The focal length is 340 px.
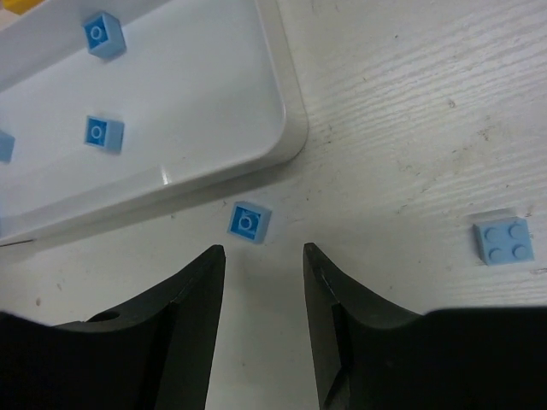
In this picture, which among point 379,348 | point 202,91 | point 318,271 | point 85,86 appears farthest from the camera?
point 85,86

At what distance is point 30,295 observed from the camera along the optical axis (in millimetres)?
229

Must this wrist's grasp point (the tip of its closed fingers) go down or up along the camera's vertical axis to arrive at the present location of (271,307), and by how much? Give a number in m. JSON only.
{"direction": "down", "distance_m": 0.032}

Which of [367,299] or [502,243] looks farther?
[502,243]

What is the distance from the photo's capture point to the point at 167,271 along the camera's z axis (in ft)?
0.622

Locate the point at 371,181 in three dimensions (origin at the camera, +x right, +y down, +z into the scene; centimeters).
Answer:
(4.3, -1.1, 15.0)

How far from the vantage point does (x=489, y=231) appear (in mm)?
129

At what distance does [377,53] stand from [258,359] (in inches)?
6.23

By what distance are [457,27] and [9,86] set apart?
251 millimetres

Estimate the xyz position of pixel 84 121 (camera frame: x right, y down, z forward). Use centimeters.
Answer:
(-11.1, -5.0, 19.5)

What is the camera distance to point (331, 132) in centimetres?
15.3

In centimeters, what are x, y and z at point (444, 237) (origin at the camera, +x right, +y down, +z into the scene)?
(7.2, 1.3, 14.2)

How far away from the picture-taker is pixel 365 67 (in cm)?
14.5

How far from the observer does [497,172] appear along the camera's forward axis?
0.439ft

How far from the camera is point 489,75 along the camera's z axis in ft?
0.431

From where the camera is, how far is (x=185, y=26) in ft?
0.553

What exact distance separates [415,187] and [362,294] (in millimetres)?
74

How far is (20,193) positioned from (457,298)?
10.18 inches

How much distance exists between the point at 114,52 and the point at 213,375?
185 millimetres

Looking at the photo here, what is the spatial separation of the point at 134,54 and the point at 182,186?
0.080 m

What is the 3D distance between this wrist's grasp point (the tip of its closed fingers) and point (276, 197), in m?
0.029

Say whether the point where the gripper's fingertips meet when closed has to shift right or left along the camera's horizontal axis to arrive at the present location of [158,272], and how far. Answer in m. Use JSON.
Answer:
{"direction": "left", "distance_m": 0.061}

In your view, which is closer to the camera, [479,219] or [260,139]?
[479,219]

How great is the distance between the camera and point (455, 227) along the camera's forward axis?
14.0 centimetres

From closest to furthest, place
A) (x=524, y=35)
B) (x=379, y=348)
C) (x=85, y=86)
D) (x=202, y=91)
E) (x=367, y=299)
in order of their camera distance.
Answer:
(x=379, y=348) < (x=367, y=299) < (x=524, y=35) < (x=202, y=91) < (x=85, y=86)

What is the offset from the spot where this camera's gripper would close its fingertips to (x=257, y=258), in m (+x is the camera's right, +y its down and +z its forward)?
(-0.004, 0.007, 0.022)

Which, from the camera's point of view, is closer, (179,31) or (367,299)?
(367,299)
